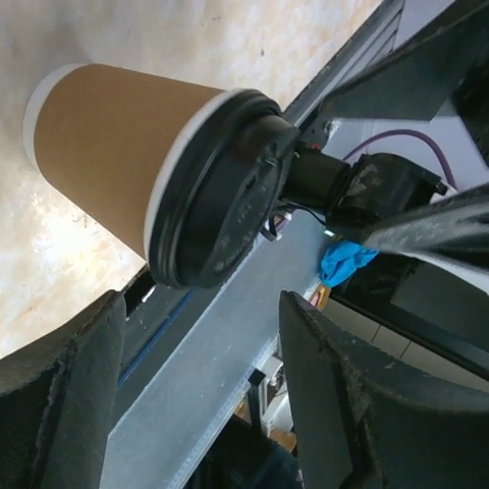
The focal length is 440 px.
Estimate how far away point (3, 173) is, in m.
0.206
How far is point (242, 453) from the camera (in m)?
1.121
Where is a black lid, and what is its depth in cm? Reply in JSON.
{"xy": [224, 183], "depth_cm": 15.2}
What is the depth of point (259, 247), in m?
0.547
